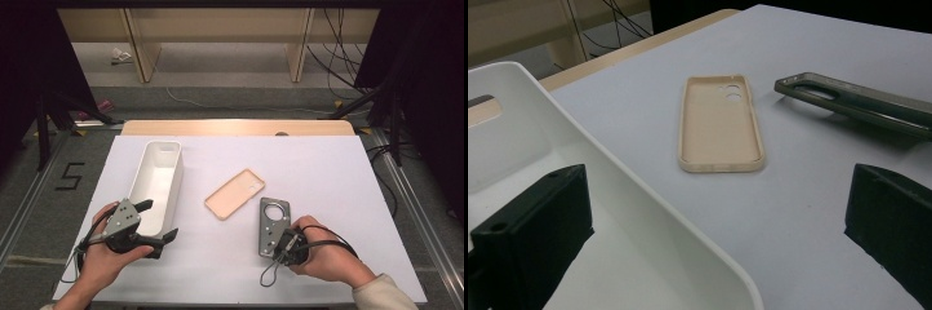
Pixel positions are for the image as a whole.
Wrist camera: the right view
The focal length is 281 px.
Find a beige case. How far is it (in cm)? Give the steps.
Pixel: (721, 122)
Endpoints: (681, 124), (757, 124)
Span in pixels = 757 - 681 = 76 px
True span ~ 8.4 cm
Distance = focal length * true span / span in pixels = 281 * 8.4 / 76 = 31.1 cm
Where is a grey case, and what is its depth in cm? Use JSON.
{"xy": [866, 107], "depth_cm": 28.0}
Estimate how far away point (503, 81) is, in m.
0.236
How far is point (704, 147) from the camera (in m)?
0.286
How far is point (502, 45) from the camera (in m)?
1.358
